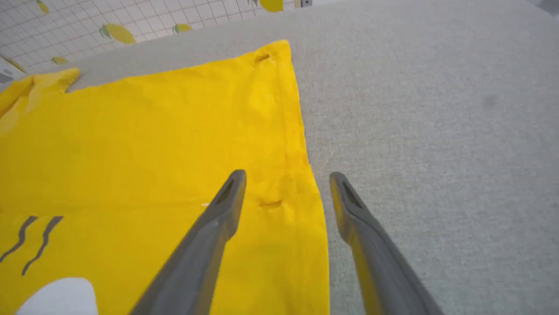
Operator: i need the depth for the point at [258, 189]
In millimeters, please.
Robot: Around 157mm.
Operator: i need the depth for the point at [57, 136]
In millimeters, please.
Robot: Around 228mm.
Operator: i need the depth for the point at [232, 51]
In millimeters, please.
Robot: Around 274mm.
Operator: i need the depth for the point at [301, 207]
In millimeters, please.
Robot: Around 143mm.
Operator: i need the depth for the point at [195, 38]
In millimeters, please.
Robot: Around 318mm.
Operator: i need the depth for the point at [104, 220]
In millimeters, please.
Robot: Around 167mm.
